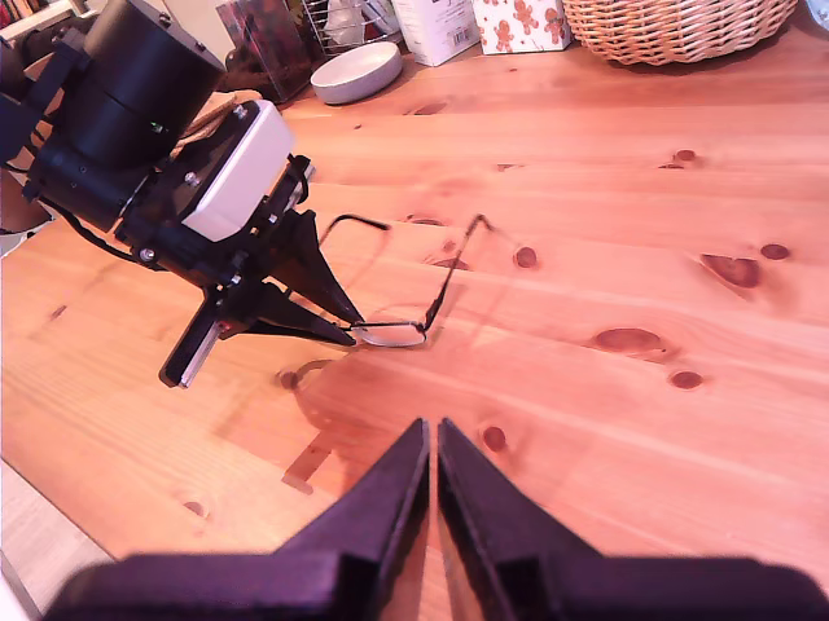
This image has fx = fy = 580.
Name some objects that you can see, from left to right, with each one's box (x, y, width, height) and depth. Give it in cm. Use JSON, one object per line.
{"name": "metal wire basket", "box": [302, 0, 100, 58], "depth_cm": 84.7}
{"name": "white round dish", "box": [311, 41, 92, 64], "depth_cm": 80.0}
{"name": "white cardboard box", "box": [392, 0, 87, 66], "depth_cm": 74.7}
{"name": "gingerbread print box", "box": [473, 0, 98, 54], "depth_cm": 69.7}
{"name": "wicker basket", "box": [563, 0, 234, 65], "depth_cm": 55.0}

